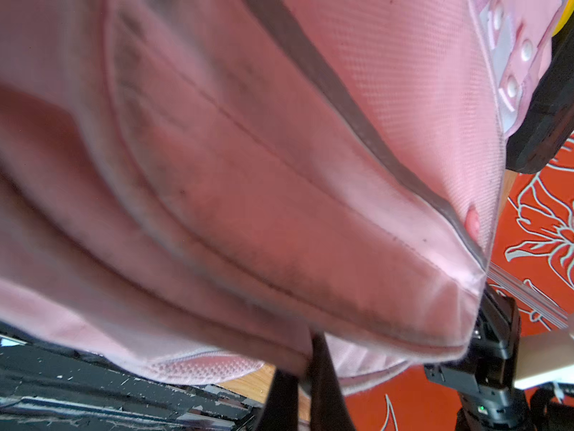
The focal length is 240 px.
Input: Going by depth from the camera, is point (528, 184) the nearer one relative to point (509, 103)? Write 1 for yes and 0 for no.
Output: 0
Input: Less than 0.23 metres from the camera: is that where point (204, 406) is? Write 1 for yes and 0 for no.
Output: 0
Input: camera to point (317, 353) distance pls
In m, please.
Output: Around 0.081 metres
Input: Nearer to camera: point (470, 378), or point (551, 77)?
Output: Point (470, 378)
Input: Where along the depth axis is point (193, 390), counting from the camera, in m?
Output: Around 0.333 metres
